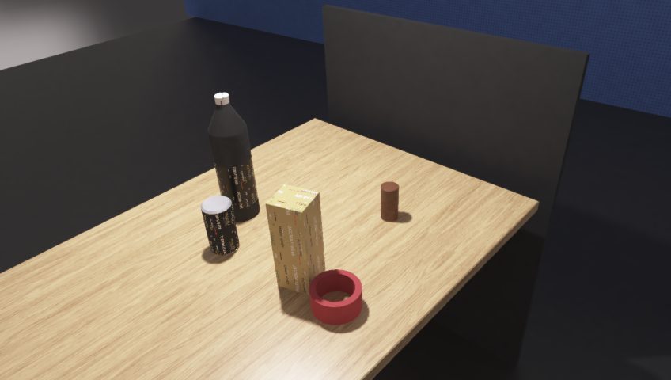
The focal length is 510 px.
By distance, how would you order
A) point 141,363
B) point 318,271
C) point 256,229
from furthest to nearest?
point 256,229 → point 318,271 → point 141,363

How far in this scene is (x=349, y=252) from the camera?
3.694 ft

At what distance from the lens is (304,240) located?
3.094 feet

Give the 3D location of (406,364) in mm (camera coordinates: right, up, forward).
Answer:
(238, -586, 1712)

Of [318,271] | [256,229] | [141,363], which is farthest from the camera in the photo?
[256,229]

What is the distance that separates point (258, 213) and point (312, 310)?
36.5 cm

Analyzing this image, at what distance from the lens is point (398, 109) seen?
1541 millimetres

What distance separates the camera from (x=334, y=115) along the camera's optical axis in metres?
1.75

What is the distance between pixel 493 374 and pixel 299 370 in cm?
102.1

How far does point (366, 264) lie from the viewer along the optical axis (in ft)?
3.59

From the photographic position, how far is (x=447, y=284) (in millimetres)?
1030

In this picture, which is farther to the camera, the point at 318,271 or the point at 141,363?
the point at 318,271

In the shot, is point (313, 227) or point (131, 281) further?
point (131, 281)

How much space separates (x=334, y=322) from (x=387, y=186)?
14.38 inches

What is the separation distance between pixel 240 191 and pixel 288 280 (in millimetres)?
277

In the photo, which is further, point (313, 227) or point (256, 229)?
point (256, 229)

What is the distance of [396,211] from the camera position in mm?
1205

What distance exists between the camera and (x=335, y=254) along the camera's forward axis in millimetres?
1124

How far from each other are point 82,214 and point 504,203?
2116 mm

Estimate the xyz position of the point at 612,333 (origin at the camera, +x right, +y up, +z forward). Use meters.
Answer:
(0.965, -0.501, 1.778)

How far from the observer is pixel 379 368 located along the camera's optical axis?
2.929ft

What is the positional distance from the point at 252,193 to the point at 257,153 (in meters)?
0.33

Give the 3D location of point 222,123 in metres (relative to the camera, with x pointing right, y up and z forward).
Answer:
(-0.246, 0.144, 1.110)
